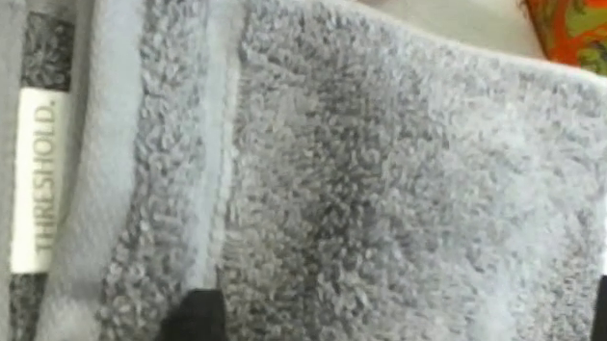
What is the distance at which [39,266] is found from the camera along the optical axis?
0.459 ft

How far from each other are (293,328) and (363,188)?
3.6 cm

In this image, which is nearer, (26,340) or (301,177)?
(26,340)

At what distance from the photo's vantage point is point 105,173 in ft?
0.45

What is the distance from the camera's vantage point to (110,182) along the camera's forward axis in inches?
5.45

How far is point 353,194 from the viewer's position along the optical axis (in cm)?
16.3

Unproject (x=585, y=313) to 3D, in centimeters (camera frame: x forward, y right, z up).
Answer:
(19.2, 7.7, -3.9)

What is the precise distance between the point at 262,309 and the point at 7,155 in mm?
62

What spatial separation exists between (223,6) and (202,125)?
0.03 meters

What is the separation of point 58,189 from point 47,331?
1.21 inches

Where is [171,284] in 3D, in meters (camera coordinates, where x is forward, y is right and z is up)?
(0.143, -0.027, -0.023)

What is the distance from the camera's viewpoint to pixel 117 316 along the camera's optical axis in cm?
13.7

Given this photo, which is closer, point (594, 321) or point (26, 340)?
point (26, 340)

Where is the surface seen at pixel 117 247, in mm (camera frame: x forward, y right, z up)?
(138, -37, -15)

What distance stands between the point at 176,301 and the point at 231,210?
23 mm

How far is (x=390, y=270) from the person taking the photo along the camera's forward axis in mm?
164

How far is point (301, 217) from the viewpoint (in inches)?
6.28

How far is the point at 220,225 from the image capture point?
151 millimetres

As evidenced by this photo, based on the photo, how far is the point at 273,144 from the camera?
15.9cm

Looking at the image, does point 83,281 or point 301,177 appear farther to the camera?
point 301,177

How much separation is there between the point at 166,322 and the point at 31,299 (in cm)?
2.8
